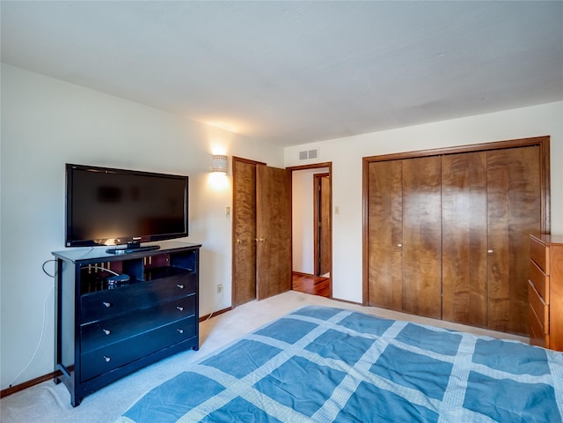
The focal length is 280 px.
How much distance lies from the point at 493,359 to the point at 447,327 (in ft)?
7.27

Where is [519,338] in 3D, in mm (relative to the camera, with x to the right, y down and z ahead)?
(2483, 1326, 2898)

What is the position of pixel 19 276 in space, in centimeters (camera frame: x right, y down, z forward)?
(-196, 48, 208)

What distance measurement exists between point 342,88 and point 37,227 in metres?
2.74

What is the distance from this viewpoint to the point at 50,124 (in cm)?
223

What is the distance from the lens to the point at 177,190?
272 centimetres

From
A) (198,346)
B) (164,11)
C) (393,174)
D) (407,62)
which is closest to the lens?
(164,11)

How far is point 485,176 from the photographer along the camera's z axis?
3.12 metres

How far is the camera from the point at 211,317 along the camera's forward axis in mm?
3467

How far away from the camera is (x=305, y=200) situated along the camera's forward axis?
231 inches

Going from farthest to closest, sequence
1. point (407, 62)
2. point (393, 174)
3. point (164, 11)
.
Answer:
1. point (393, 174)
2. point (407, 62)
3. point (164, 11)

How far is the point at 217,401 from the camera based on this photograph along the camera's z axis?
40.3 inches

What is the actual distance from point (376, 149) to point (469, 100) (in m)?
1.26

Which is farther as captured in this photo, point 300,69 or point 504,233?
point 504,233

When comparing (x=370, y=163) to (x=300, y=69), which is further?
(x=370, y=163)

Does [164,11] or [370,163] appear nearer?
[164,11]

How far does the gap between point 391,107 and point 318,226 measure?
3.19 meters

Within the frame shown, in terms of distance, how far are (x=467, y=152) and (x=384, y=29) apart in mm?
2217

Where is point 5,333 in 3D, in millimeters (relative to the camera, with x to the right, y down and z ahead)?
(-2011, 888, 2025)

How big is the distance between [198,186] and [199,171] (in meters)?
0.18

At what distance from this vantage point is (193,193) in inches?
130

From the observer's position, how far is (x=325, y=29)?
1651 millimetres

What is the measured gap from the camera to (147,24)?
1598mm
